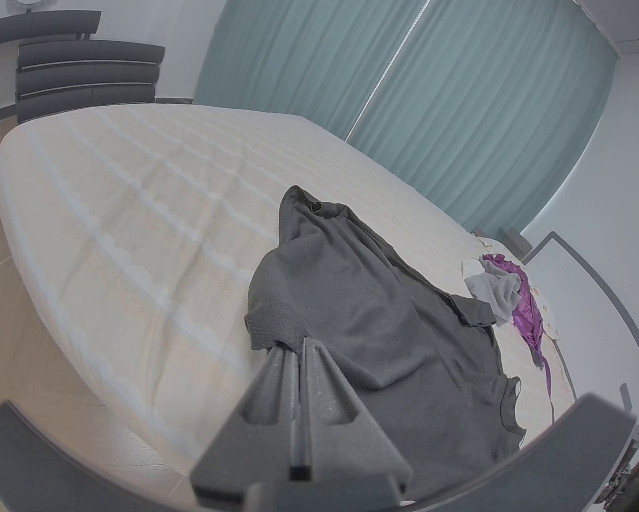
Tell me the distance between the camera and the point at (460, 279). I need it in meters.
0.537 metres
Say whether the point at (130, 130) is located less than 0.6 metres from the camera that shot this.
yes
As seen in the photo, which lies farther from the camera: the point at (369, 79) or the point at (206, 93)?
the point at (206, 93)
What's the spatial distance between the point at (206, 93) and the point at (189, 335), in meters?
2.354 metres
